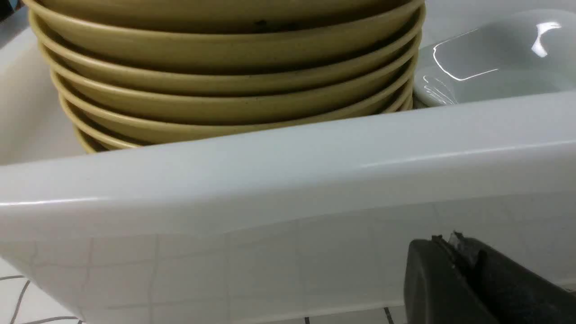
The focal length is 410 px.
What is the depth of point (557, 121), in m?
0.129
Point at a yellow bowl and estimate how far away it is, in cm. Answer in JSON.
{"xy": [203, 53], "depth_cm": 14.7}
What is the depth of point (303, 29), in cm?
14.8
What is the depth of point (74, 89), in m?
0.174
